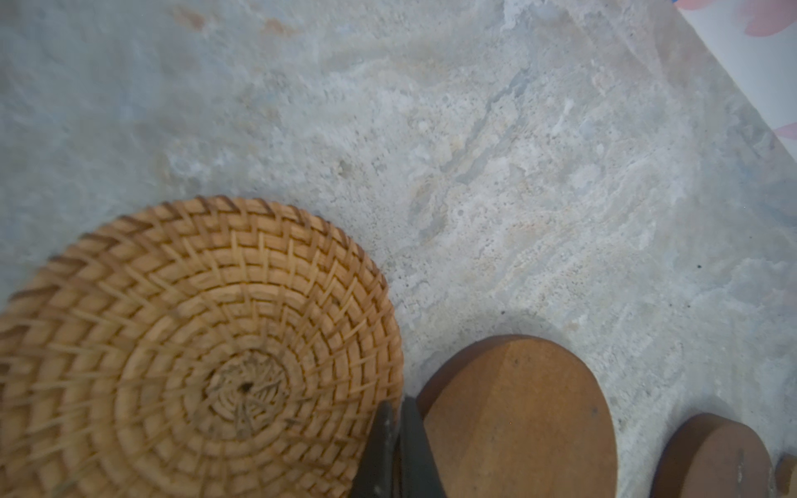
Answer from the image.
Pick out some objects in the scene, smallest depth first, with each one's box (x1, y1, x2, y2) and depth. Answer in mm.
round woven rattan mat: [0, 197, 403, 497]; 80 mm
round brown wooden block: [418, 336, 617, 498]; 108 mm

